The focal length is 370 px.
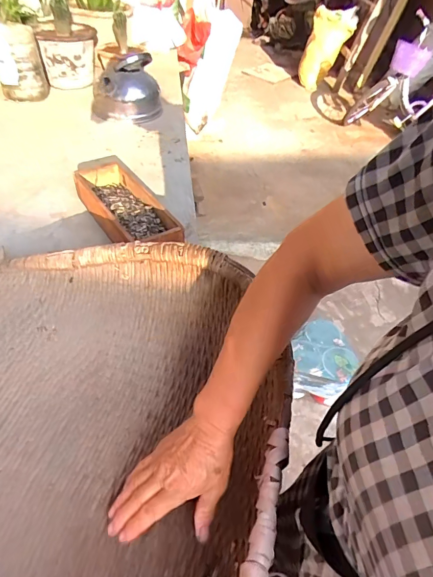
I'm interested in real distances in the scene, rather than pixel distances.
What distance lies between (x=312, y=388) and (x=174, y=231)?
0.80 m

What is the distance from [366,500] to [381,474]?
0.073 feet

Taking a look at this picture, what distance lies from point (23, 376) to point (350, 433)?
490mm

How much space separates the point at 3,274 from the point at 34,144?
55.0 cm

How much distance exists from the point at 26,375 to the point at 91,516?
0.23m

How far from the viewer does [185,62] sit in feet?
6.80

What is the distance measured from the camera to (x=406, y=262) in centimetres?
27.5

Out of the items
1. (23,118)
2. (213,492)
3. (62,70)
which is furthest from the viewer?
(62,70)

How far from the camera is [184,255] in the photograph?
0.56 m

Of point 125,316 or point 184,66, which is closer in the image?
point 125,316

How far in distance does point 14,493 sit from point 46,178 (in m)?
0.74

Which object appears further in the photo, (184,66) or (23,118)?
(184,66)

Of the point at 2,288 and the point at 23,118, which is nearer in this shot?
the point at 2,288

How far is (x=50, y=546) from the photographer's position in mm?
414

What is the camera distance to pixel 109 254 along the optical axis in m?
0.58

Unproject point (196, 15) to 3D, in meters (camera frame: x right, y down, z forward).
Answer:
(-0.114, -1.568, 2.118)

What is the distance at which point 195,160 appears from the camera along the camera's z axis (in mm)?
2461

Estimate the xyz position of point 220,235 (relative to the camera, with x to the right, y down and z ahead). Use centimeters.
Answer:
(1.9, -27.6, 193.1)

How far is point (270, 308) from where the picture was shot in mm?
385

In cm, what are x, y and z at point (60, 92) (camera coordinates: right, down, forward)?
(-53.9, -68.0, 127.7)

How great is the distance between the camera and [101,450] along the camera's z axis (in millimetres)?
489

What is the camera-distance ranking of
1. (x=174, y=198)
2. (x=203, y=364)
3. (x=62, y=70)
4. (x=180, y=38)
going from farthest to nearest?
(x=180, y=38)
(x=62, y=70)
(x=174, y=198)
(x=203, y=364)

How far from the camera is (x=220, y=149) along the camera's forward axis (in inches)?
104.51
